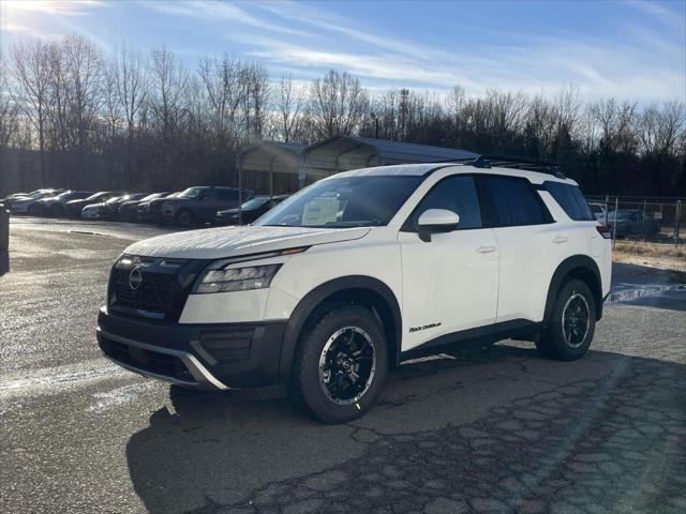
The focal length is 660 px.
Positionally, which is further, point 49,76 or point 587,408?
point 49,76

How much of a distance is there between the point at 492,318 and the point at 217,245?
2.62m

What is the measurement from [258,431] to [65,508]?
1460mm

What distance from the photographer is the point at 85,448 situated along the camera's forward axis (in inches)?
166

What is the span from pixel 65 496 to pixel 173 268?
1.50 metres

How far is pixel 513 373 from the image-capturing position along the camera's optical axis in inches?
248

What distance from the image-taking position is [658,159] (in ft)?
203

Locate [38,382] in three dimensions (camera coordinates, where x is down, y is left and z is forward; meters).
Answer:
(1.07, 2.60, 5.65)

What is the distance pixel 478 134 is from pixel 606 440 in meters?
62.7

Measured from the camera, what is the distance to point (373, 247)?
4.87 m

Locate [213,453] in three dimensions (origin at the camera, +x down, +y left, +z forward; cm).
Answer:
(125, 82, 420)

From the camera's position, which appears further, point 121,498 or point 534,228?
point 534,228

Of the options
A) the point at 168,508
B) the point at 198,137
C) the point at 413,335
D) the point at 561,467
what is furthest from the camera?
the point at 198,137

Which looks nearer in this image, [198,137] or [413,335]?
[413,335]

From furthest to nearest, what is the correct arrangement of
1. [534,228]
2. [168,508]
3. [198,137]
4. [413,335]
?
[198,137] → [534,228] → [413,335] → [168,508]

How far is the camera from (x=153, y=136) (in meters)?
62.2

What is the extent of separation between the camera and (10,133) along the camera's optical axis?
68.8 m

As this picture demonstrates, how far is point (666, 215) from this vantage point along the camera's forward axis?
1104 inches

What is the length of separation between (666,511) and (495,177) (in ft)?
11.2

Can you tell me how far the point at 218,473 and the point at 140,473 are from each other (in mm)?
447

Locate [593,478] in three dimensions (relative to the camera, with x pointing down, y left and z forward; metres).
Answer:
(1.31, -1.49, 3.93)

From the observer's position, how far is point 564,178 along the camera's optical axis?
23.7 ft

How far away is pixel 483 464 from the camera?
409 centimetres
